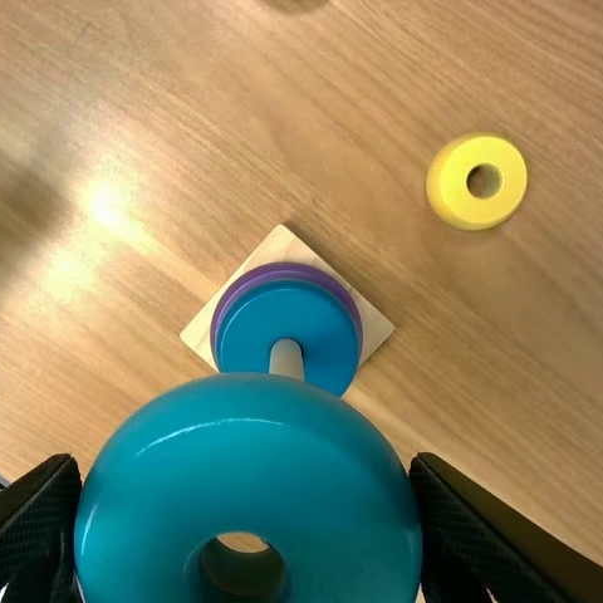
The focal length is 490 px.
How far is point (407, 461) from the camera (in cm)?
29.4
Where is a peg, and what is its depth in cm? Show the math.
Location: (288, 358)
Opposite edges: (270, 360), (302, 360)
Size in pixels = 302 - 270 = 32 px
Real size ≈ 1.3 cm
Depth = focal length · real size / size in pixels = 490 · 1.3 / 32 = 19.9 cm
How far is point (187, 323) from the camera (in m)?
0.287
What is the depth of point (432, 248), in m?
0.270
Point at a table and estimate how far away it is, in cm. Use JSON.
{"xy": [552, 339], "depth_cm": 27.5}
